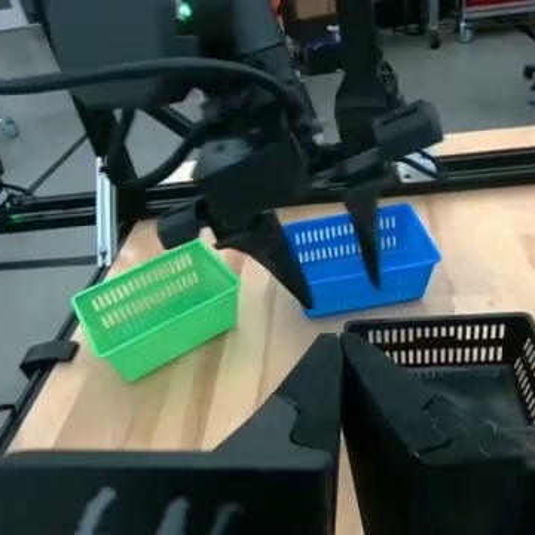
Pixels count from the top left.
Question: Next target the black basket at pixel (477, 355): what gripper-frame move gets the fingertips there? Answer in centimetres. Positive means left and up and forward.
Answer: -15.1, -16.2, 27.1

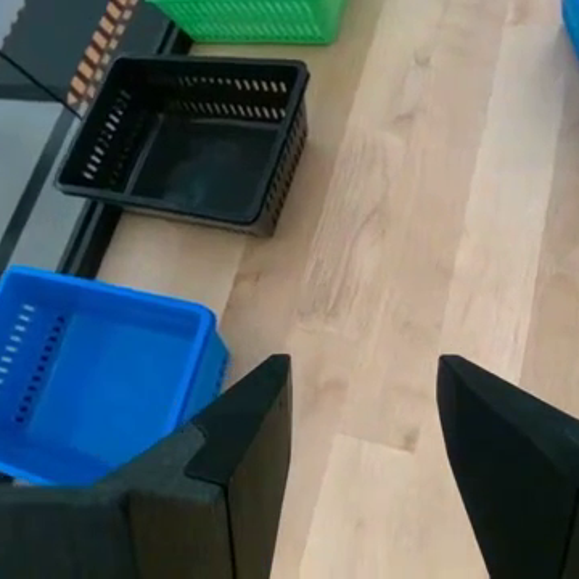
Question: Next target the black basket at pixel (188, 145): what gripper-frame move gets the fingertips there? Answer in centimetres. Use signs: + is left and up and forward.
Answer: 10.8, 2.7, 31.2

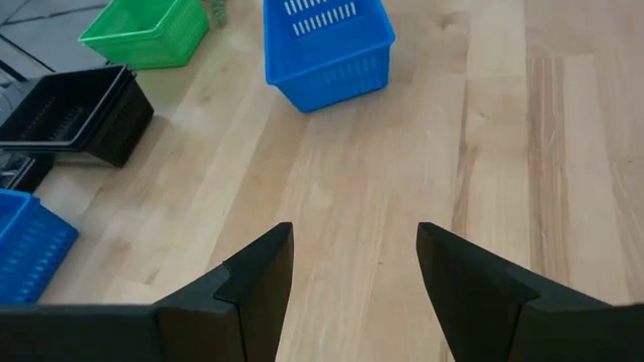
Question: Next target the blue basket at pixel (329, 36): what gripper-frame move gets the fingertips there? Answer in centimetres. Use signs: + is left and up and forward.
Answer: 0.6, 8.8, 31.9

